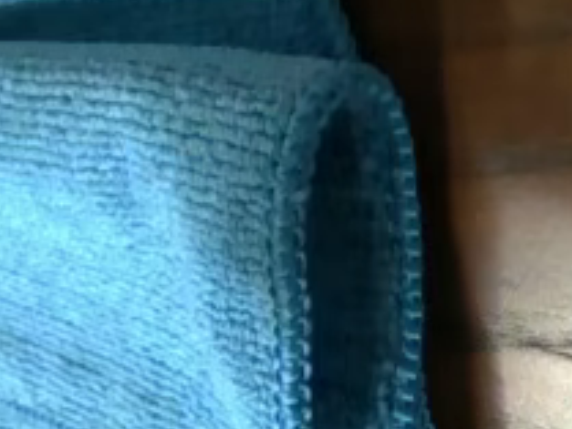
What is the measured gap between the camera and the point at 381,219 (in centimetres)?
11.6

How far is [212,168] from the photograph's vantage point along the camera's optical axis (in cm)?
11.2

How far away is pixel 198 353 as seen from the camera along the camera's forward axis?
0.419 ft

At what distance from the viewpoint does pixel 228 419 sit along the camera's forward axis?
0.419 ft

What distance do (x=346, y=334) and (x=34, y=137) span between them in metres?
0.056

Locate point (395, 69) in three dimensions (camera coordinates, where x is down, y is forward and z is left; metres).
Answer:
(-0.019, 0.120, -0.015)

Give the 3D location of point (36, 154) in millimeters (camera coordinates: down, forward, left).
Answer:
(-9, 138, 37)

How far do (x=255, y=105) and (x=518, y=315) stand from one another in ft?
0.148

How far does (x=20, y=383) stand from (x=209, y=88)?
8.7cm

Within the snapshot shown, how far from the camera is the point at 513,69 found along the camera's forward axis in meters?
0.108

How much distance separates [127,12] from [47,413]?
0.252 feet

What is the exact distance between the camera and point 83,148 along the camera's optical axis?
5.11 inches

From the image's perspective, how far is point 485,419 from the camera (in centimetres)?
12.7

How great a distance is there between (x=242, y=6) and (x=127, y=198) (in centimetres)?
3.1

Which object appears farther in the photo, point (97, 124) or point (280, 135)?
point (97, 124)

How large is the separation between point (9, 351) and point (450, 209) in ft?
0.312

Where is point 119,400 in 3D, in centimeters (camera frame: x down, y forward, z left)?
(3.1, 15.1, 2.8)

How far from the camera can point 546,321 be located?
11.5cm

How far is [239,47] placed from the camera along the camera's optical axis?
0.132 meters
